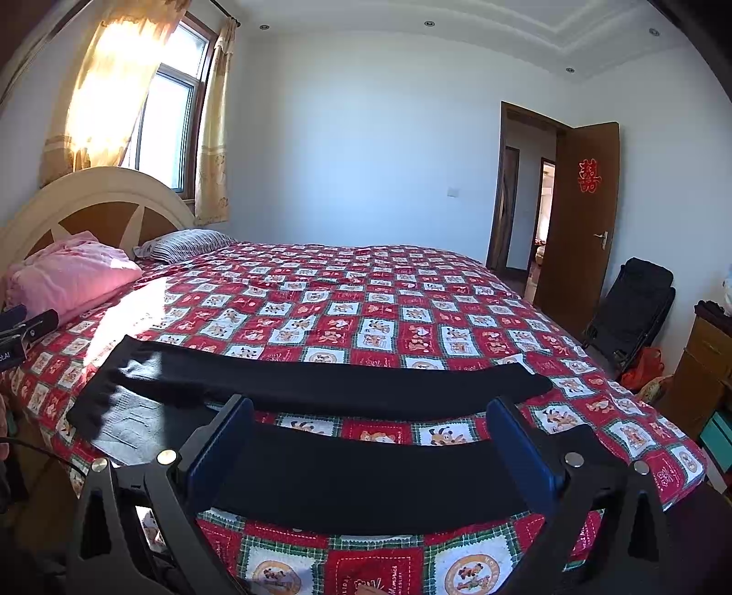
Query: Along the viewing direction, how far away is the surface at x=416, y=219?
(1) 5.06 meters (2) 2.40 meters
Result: 2
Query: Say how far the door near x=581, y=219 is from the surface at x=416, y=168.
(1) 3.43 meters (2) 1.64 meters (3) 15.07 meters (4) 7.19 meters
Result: 2
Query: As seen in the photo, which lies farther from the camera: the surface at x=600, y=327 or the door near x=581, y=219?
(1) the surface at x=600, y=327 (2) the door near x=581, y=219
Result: 2
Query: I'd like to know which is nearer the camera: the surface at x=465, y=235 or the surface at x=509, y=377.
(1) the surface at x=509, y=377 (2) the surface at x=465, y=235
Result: 1
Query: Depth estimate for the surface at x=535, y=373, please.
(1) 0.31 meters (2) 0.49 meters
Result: 2
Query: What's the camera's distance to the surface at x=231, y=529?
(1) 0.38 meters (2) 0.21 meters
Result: 2
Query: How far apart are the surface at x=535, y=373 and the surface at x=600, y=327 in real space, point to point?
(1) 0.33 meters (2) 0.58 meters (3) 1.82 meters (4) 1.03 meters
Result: 3
